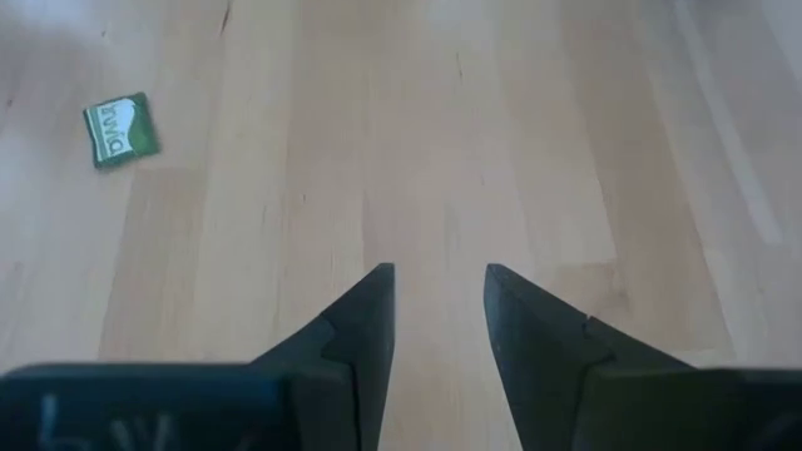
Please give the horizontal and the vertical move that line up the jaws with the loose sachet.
18.8 cm to the left and 2.0 cm up.
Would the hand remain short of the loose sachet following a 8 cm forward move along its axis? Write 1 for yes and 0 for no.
1
